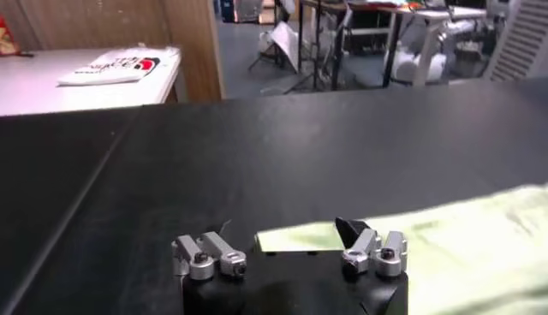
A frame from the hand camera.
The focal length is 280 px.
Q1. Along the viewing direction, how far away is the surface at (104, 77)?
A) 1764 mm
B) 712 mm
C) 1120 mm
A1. B

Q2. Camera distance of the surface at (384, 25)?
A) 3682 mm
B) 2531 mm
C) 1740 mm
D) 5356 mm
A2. A

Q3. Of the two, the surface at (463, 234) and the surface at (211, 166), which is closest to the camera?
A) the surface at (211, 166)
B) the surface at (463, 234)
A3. B

